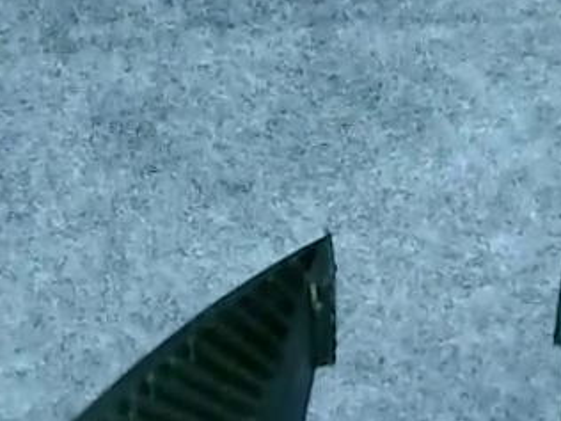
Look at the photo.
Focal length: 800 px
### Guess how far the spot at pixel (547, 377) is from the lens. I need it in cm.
around 16.3cm

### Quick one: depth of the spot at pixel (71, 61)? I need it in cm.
around 17.9cm

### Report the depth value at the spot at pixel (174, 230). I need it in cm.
around 18.1cm

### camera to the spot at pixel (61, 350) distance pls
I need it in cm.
around 19.9cm

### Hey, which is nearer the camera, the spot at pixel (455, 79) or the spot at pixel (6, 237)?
the spot at pixel (455, 79)

